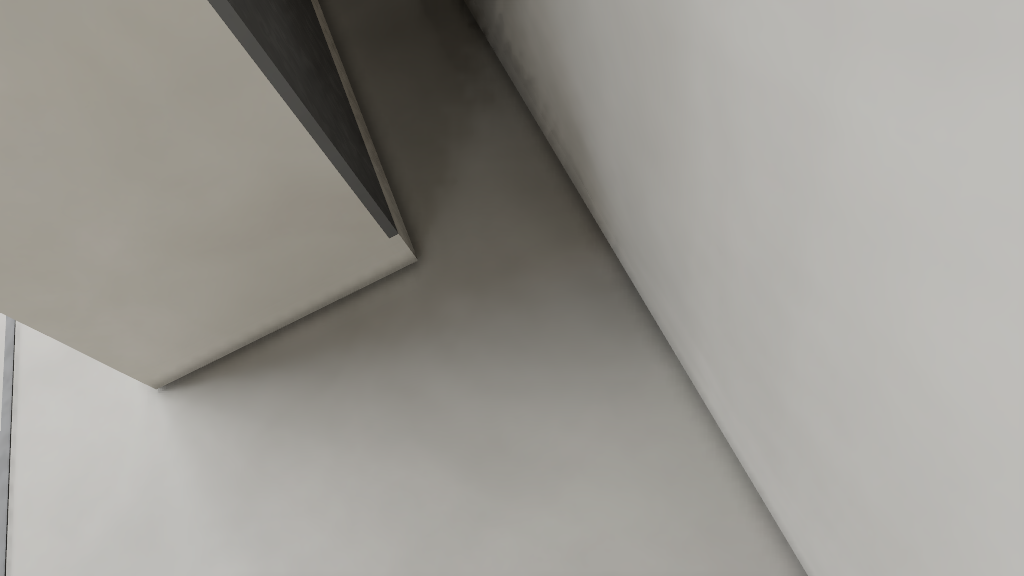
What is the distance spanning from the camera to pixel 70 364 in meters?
1.484

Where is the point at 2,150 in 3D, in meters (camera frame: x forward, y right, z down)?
(0.882, -0.662, -0.179)

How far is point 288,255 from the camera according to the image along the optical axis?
1.227 metres

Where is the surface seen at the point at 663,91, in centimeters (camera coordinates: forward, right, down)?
(56.1, 12.5, -16.2)

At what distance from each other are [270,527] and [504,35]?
1.002 meters

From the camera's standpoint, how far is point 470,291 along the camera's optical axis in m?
1.307

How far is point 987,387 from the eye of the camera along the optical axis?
1.033ft

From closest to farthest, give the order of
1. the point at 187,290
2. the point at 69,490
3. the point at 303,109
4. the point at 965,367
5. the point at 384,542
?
the point at 965,367 → the point at 303,109 → the point at 384,542 → the point at 187,290 → the point at 69,490

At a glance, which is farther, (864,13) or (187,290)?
(187,290)

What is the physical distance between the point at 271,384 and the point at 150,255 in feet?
1.130

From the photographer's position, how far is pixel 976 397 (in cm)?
32.8

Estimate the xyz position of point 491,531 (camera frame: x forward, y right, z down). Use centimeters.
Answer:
(108.1, -3.3, 38.8)

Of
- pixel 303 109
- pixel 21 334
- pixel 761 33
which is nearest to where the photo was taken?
pixel 761 33

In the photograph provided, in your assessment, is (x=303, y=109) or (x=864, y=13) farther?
(x=303, y=109)

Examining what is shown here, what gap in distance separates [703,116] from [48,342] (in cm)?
159.4

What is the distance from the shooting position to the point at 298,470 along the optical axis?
1220 mm

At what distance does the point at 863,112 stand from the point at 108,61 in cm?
87.5

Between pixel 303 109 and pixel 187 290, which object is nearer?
pixel 303 109

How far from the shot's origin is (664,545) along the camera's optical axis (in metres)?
1.006

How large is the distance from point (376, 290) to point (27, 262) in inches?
22.57

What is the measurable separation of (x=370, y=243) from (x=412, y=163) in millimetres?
299

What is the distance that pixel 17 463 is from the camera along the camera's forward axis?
139.1 centimetres

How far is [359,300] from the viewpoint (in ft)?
4.480
